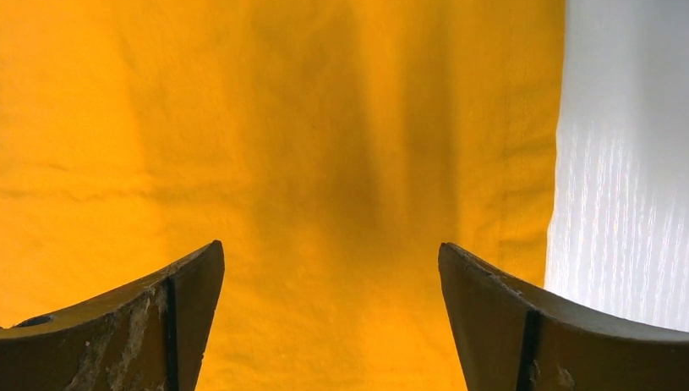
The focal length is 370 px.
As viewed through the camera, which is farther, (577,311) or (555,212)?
(555,212)

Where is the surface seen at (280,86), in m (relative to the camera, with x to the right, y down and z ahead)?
(-0.030, -0.050, 0.169)

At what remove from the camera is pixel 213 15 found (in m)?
0.166

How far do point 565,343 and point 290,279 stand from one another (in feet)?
0.465

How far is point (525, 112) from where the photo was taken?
159 mm

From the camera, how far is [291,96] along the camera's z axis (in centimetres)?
17.0

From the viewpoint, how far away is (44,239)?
0.203 meters

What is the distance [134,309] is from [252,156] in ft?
0.349

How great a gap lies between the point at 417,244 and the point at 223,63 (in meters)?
0.125

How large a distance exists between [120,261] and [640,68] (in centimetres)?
26.7

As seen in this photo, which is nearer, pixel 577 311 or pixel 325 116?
pixel 577 311

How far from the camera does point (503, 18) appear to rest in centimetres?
15.3

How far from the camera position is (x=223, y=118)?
176 mm

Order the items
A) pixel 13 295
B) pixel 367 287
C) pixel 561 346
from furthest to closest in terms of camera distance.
pixel 13 295
pixel 367 287
pixel 561 346

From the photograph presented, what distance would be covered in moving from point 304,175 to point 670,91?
160mm

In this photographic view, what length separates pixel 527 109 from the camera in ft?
0.522

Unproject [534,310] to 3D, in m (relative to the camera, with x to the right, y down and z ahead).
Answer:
(0.043, 0.026, 0.082)

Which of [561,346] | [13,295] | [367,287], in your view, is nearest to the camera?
[561,346]

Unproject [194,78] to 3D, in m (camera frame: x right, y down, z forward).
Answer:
(-0.072, -0.056, 0.173)

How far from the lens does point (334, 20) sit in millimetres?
161

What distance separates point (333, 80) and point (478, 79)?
0.208 ft

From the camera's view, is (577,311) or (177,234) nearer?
(577,311)

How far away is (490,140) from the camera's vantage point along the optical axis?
16.4 cm
